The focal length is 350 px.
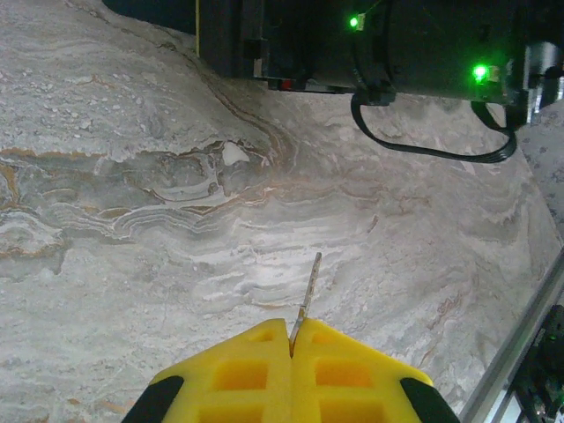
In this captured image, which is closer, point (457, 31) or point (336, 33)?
point (457, 31)

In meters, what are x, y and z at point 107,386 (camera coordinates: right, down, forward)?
(-0.087, 0.088, 0.172)

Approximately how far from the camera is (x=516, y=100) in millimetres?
121

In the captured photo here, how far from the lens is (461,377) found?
0.337 meters

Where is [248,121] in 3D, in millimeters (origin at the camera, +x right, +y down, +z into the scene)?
(-25, -72, 274)

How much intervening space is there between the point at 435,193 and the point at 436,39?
1.006 ft

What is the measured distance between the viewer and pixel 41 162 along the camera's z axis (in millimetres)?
183

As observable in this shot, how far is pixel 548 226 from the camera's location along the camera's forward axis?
58.9 cm

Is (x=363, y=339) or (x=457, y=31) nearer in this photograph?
(x=457, y=31)

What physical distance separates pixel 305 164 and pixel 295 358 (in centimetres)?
23.7

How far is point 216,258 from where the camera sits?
225 mm

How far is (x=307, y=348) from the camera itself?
0.075m

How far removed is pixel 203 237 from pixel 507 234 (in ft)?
1.493

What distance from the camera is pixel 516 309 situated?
0.441 meters

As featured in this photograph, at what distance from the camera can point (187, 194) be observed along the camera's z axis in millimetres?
226

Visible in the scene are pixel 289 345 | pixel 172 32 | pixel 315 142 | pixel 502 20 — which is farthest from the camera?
pixel 315 142

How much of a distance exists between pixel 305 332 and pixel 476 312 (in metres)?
0.379
